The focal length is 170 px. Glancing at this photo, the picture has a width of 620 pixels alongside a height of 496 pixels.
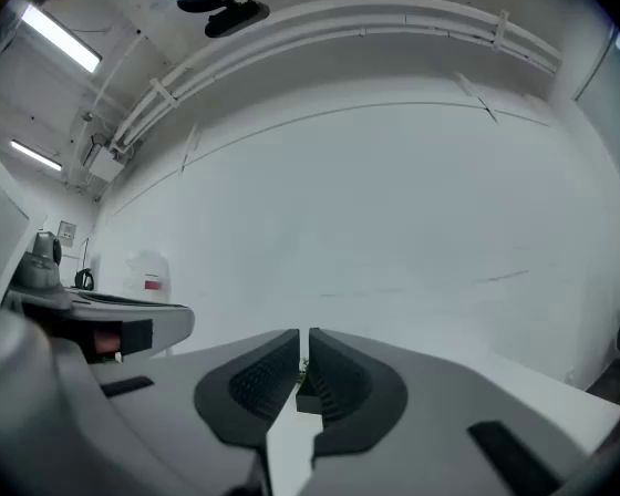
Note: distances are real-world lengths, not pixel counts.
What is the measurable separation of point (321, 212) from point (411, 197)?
1.302 feet

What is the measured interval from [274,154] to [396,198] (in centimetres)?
71.5

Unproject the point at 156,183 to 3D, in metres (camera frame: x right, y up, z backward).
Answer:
(-1.600, 0.690, -1.304)

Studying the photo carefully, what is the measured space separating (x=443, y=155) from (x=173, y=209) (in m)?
1.802

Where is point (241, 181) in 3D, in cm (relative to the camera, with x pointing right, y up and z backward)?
(-40.6, 40.5, -92.1)

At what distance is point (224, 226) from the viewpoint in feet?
2.884

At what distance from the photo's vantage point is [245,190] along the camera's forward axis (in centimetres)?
89.4

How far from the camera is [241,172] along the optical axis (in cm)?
94.0

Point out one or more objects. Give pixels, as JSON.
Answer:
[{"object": "box", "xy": [308, 395]}]

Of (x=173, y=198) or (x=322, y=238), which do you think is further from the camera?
(x=173, y=198)

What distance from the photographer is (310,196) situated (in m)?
0.771

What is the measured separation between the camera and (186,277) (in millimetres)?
887

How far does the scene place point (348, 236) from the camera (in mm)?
684

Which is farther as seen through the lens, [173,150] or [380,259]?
[173,150]

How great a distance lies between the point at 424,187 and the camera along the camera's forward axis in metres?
0.639

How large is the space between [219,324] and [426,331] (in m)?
0.939

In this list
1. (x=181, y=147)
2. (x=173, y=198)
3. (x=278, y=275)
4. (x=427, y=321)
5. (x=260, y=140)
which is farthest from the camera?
(x=181, y=147)

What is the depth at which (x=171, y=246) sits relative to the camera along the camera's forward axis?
0.997m
